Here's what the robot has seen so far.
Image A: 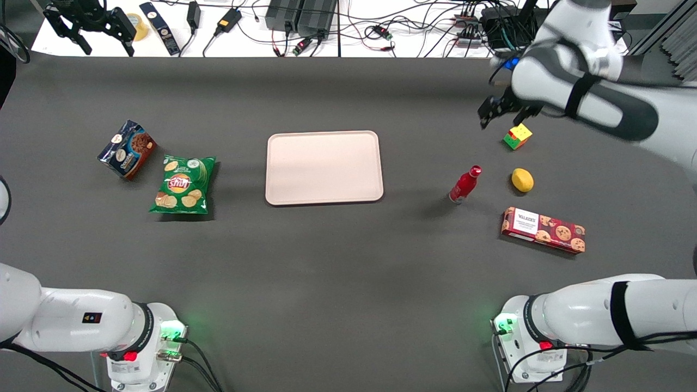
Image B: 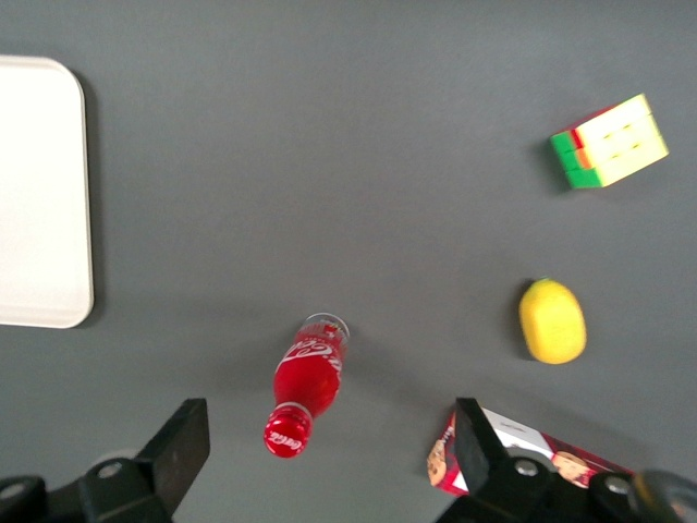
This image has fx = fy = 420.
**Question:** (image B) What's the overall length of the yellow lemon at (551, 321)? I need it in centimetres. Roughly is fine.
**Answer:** Estimated 8cm.

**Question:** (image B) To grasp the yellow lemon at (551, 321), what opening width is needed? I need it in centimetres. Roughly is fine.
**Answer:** The yellow lemon at (551, 321): about 6cm.

